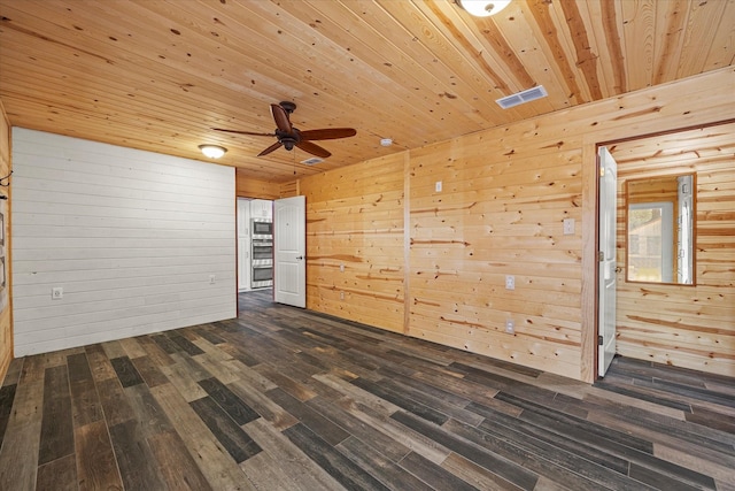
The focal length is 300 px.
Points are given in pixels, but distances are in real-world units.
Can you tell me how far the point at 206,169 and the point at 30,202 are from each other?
199 centimetres

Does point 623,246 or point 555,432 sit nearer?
point 555,432

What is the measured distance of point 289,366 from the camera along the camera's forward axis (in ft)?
10.2

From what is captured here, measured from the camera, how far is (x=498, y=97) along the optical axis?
2611mm

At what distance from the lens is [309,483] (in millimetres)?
1609

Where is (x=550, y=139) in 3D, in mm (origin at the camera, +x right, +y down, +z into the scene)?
(1768, -1020, 2932)

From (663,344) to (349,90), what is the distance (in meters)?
4.05

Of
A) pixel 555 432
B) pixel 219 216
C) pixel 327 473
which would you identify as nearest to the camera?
pixel 327 473

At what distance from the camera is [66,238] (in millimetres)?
3633

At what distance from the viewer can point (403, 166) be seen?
4.19 metres

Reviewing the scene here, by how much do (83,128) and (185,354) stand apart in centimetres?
277

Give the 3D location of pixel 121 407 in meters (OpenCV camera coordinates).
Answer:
(-1.90, 1.25, 2.34)

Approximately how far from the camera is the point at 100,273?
3.86m

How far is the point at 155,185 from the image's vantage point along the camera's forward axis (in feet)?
14.2

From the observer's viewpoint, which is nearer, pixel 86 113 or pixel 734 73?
pixel 734 73

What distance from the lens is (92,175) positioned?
3.83m

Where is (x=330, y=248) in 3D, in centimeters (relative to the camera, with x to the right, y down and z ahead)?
(-65, 6, 527)

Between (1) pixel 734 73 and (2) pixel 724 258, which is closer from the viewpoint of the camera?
(1) pixel 734 73

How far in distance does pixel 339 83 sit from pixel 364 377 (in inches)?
101

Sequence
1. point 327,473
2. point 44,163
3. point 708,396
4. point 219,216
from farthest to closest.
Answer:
point 219,216 → point 44,163 → point 708,396 → point 327,473

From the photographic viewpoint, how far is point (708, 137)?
293 cm

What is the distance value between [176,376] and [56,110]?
280cm

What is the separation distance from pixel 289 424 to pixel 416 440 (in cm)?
87
